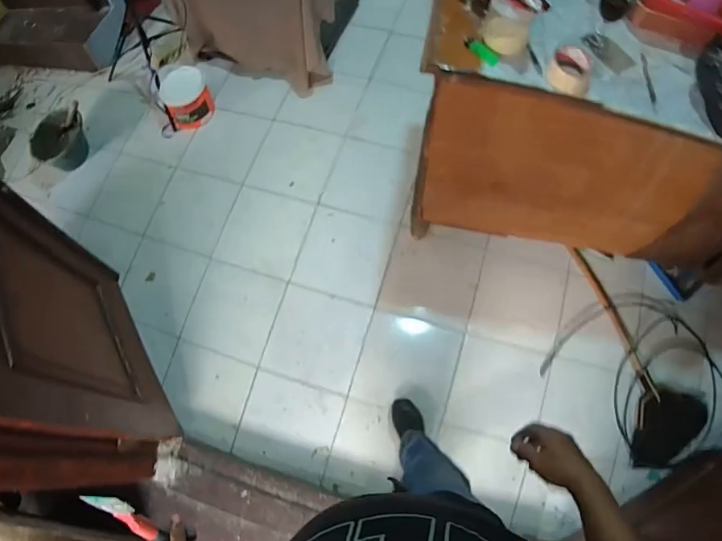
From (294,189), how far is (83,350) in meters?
0.988

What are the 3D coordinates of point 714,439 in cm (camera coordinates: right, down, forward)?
(125.8, 62.6, 137.0)

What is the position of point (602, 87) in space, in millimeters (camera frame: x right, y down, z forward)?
(470, -356, 836)

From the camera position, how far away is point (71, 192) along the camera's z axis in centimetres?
186.0

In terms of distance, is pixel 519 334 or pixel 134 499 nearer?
pixel 134 499

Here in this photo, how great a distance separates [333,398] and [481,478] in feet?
1.732

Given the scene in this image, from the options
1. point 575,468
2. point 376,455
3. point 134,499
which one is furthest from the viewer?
point 376,455

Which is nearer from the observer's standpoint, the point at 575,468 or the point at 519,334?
the point at 575,468

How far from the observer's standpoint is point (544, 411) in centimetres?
144.6

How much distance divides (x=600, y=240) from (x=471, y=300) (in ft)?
1.590

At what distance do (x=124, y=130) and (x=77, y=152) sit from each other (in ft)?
0.773

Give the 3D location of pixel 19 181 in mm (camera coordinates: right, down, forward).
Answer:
(-1595, -395, 1872)

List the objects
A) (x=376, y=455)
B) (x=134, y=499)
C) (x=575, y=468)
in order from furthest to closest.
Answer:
1. (x=376, y=455)
2. (x=134, y=499)
3. (x=575, y=468)

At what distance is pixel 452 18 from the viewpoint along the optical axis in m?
0.909

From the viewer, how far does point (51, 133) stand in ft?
6.155

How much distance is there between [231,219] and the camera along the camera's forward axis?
1809mm

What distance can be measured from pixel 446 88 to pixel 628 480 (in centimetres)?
134.7

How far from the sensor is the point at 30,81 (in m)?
2.142

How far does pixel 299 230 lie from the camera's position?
1.733 m

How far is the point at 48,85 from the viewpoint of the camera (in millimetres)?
2097

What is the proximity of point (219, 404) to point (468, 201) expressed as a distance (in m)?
1.004

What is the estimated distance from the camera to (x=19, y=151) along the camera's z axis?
6.179 feet
